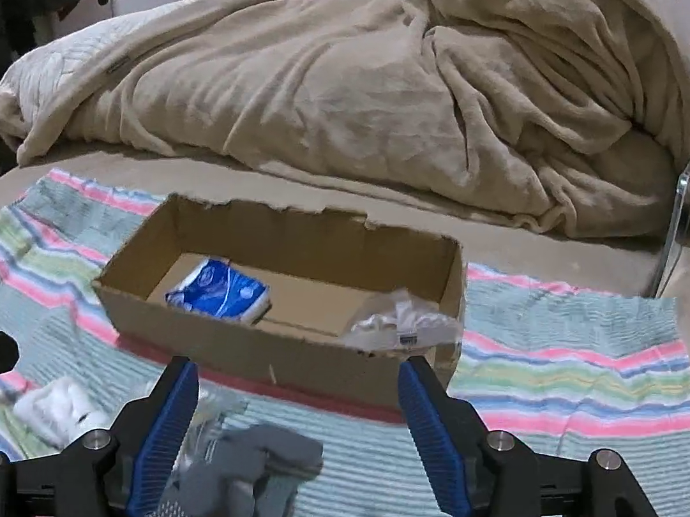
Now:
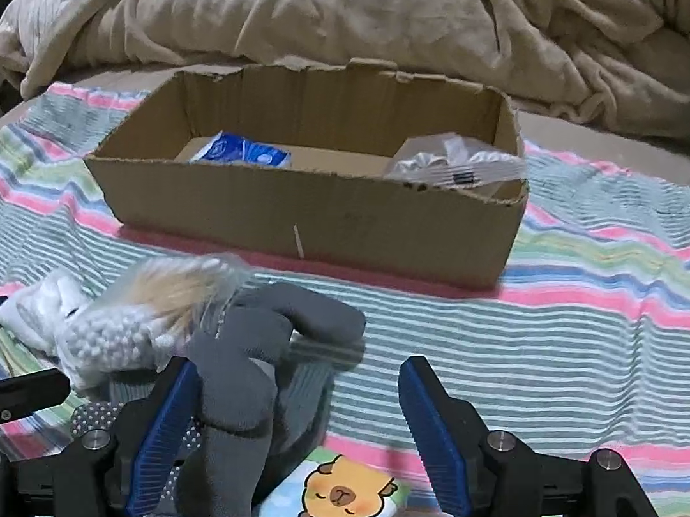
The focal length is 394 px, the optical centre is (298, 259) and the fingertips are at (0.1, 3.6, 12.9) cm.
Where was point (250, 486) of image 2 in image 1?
out of view
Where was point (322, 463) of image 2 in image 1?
out of view
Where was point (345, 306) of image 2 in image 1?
[307, 439]
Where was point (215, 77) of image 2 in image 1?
[205, 205]
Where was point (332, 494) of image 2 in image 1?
out of view
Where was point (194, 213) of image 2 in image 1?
[186, 343]
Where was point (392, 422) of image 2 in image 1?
out of view
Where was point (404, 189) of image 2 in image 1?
[358, 355]
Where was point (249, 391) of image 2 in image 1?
[234, 502]
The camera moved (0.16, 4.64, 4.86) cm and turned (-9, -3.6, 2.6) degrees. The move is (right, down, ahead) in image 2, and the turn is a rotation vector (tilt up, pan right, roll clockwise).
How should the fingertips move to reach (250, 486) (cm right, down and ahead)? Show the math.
Same point in image 1: out of view, so can't triangulate
Depth ≈ 11.4 cm
Right of the camera ≈ -1.6 cm
Down from the camera ≈ 7.5 cm
From the fingertips = (right, down, depth) - fingertips = (-1.6, 7.5, 11.4) - (0.1, 3.6, 12.9) = (-1.7, 3.9, -1.5) cm
Between the fingers? no
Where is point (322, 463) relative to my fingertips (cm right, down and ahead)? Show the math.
Same point in image 1: out of view, so can't triangulate
Depth ≈ 14.7 cm
Right of the camera ≈ 1.0 cm
Down from the camera ≈ 8.4 cm
From the fingertips = (right, down, depth) - fingertips = (1.0, 8.4, 14.7) - (0.1, 3.6, 12.9) = (0.9, 4.8, 1.8) cm
Between the fingers? no
